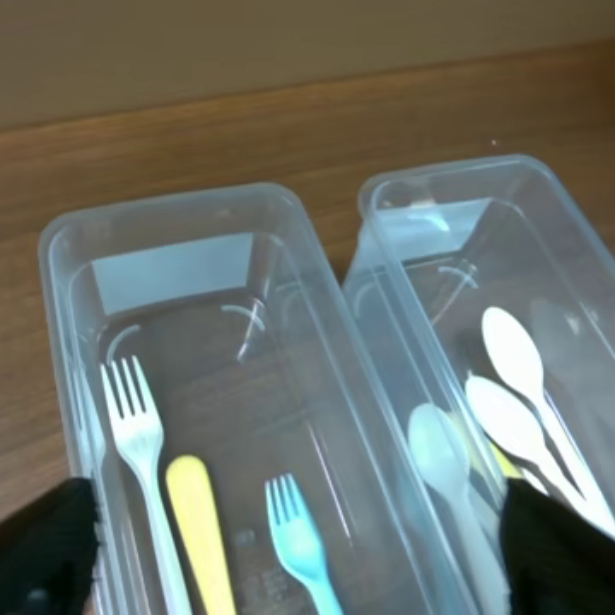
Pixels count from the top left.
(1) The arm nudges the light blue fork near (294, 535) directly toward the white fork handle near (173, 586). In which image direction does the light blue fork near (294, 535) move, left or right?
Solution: left
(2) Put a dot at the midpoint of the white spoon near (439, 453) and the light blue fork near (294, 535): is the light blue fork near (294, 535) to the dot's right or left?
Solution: left
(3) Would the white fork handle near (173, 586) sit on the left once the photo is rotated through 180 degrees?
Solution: no
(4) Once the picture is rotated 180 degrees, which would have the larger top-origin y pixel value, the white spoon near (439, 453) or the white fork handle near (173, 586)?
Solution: the white spoon
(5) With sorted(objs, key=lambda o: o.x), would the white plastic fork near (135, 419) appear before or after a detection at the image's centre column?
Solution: before
